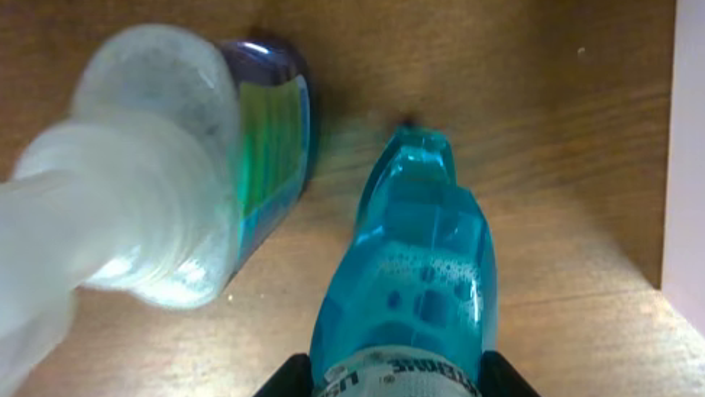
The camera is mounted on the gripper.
To get my fingers lined up with the mouthwash bottle at pixel (407, 283), which way and how far do I move sideways? -> Just about 0.1 in right.
What's the approach-axis offset to the mouthwash bottle at pixel (407, 283) from the fingertips? -> That'd be 0.4 in.
wrist camera: gripper needs up or down to point at the mouthwash bottle at pixel (407, 283)? -> Up, toward the mouthwash bottle at pixel (407, 283).
